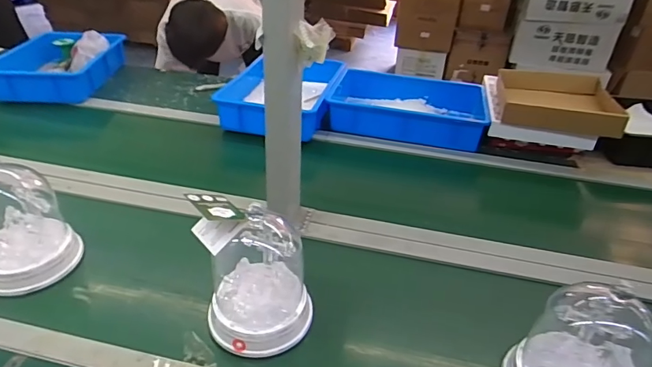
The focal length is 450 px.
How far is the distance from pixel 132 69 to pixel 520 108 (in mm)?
1240

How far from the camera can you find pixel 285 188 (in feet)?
2.60

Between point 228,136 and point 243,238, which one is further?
point 228,136

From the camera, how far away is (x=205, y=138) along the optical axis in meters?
1.27

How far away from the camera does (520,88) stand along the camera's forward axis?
119.5cm

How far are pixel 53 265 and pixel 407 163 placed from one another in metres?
0.86

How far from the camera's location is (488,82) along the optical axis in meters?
1.30

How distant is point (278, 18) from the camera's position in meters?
0.65

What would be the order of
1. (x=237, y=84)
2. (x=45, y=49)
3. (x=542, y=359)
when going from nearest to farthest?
(x=542, y=359) → (x=237, y=84) → (x=45, y=49)

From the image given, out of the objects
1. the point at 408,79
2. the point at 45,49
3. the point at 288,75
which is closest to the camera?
the point at 288,75

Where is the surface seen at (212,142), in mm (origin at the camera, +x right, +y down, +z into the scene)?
(-322, -117, 1274)

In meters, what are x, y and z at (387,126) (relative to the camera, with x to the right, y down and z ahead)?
(0.160, -0.149, 1.167)

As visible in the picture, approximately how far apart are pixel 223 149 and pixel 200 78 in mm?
356

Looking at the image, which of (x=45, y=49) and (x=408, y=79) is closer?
(x=408, y=79)

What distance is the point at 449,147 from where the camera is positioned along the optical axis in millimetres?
1157

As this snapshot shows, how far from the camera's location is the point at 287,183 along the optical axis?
0.79 metres

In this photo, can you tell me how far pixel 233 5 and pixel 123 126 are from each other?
0.67 metres

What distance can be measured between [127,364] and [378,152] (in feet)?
2.69

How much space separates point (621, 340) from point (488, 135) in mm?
649

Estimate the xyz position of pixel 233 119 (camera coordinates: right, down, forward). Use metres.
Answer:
(-0.240, -0.165, 1.162)

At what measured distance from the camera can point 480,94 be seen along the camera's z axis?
1275 millimetres

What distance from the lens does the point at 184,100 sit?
1.34 m

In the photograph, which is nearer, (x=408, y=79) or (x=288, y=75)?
(x=288, y=75)
